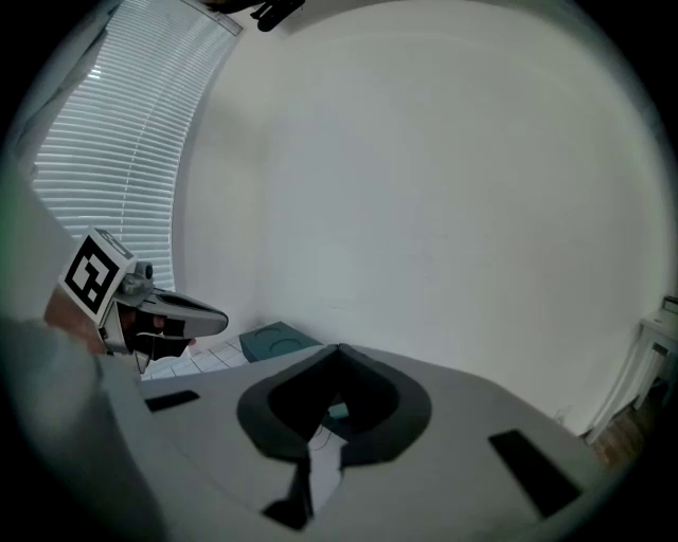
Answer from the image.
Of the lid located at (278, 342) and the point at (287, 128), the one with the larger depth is the point at (287, 128).
